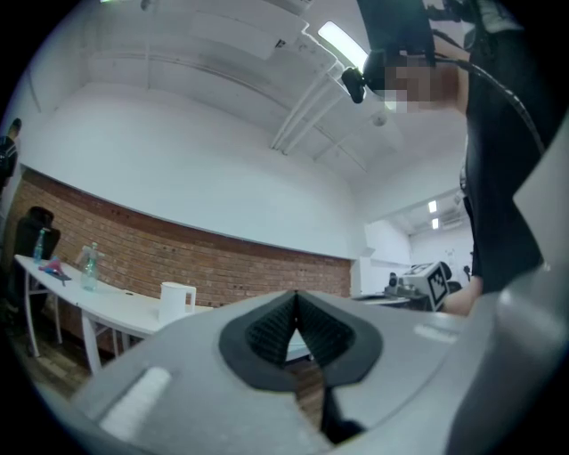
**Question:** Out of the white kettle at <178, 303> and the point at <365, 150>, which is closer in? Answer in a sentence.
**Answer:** Between the white kettle at <178, 303> and the point at <365, 150>, the one more in the foreground is the white kettle at <178, 303>.

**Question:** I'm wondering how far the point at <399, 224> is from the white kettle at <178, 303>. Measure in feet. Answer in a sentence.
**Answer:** The actual distance between the white kettle at <178, 303> and the point at <399, 224> is close to 18.0 feet.

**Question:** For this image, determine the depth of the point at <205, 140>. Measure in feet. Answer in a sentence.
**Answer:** The point at <205, 140> lies at roughly 3.8 feet from the camera.

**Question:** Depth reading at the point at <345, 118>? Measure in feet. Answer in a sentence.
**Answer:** The range from the camera to the point at <345, 118> is 4.5 feet.

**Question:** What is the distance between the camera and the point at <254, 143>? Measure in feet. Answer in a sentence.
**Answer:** The point at <254, 143> has a depth from the camera of 4.9 feet.

